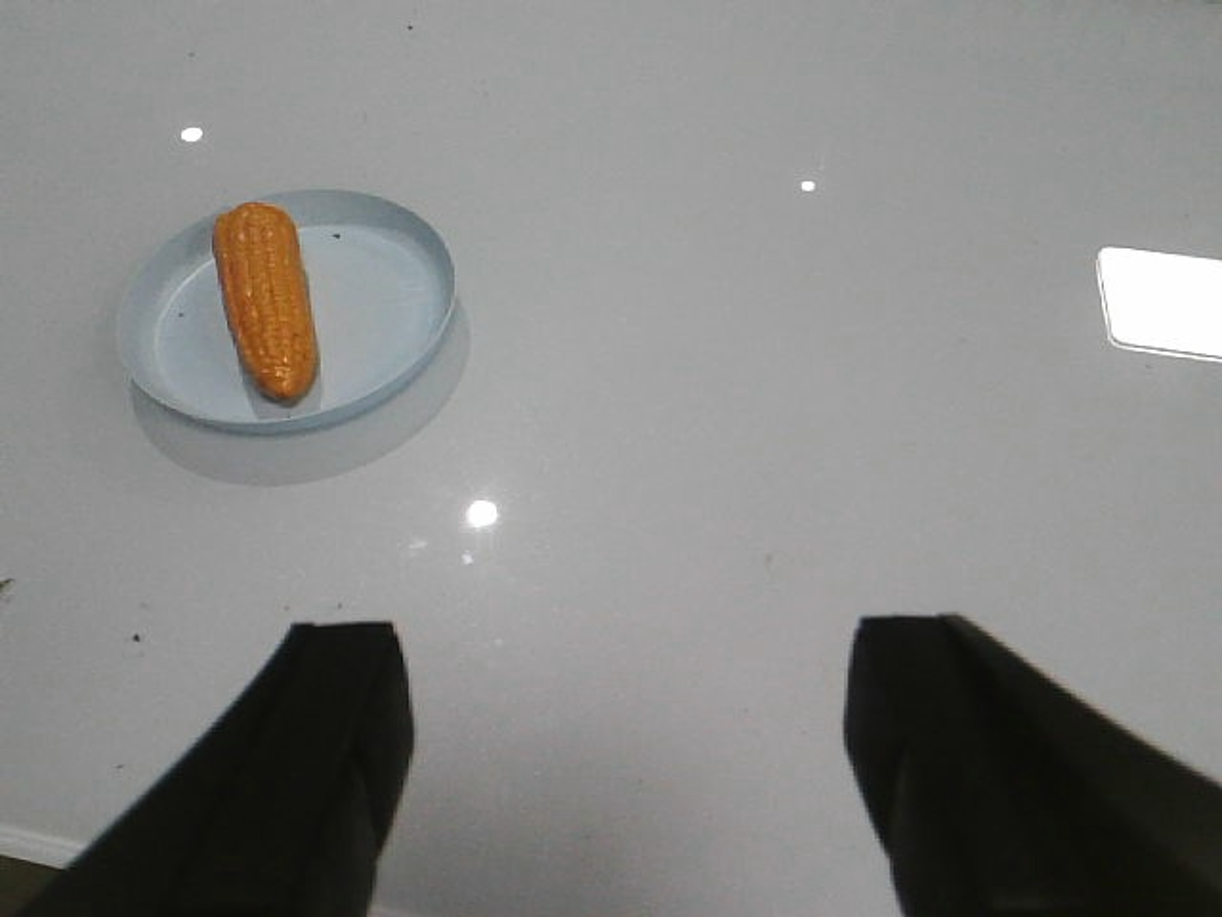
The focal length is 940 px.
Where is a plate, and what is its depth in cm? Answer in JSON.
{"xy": [379, 268], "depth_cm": 56.2}
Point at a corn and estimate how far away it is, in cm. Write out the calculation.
Location: (256, 249)
Edges: (225, 311), (307, 294)
Size in the image = sqrt((307 - 225)^2 + (311 - 294)^2) = 84 px
True size: about 4.2 cm
Distance = focal length * true size / size in the image = 940 * 4.2 / 84 = 47.0 cm
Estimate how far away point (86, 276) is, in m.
0.562
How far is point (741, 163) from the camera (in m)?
0.621
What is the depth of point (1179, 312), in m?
0.537
